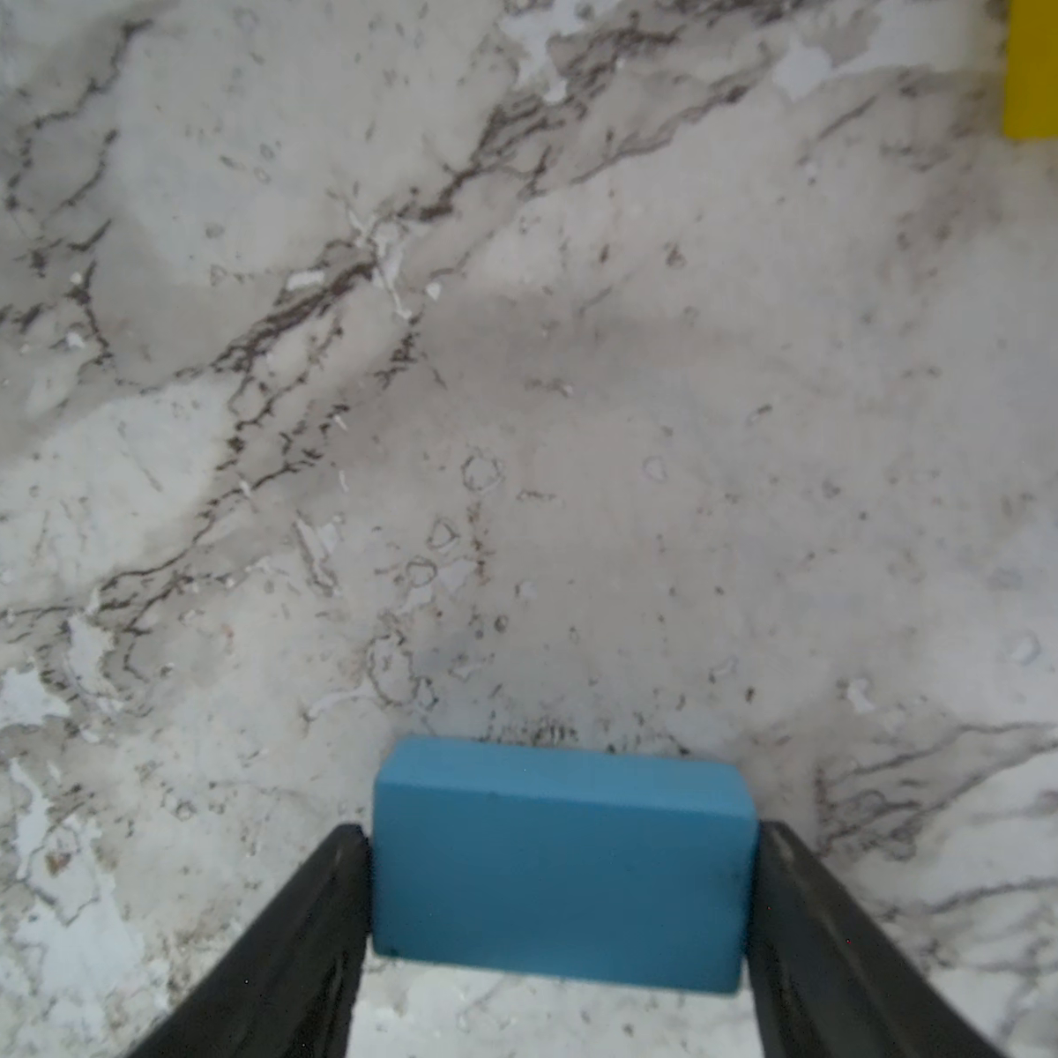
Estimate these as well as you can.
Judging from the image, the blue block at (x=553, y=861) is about 6 centimeters long.
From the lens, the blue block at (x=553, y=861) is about 9 centimeters away.
